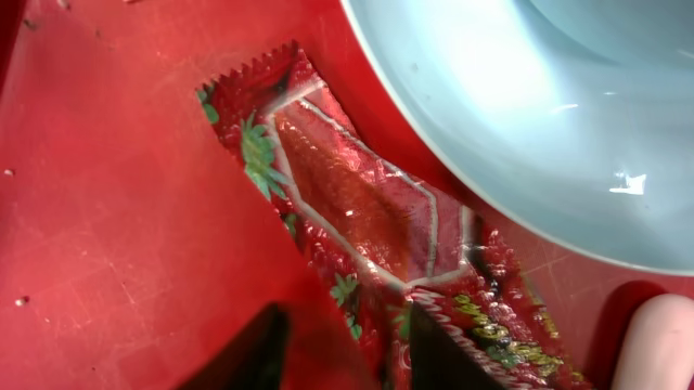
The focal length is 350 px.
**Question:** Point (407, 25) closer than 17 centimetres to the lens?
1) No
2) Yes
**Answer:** 2) Yes

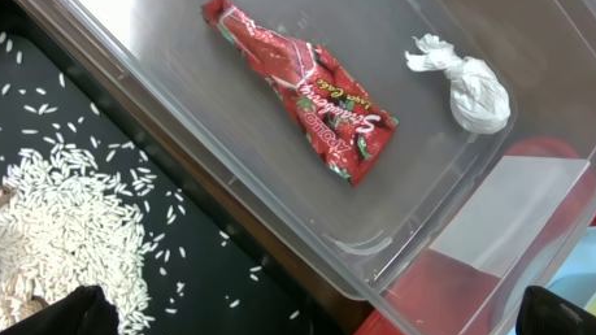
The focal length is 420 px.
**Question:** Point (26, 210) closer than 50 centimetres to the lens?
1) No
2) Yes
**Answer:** 2) Yes

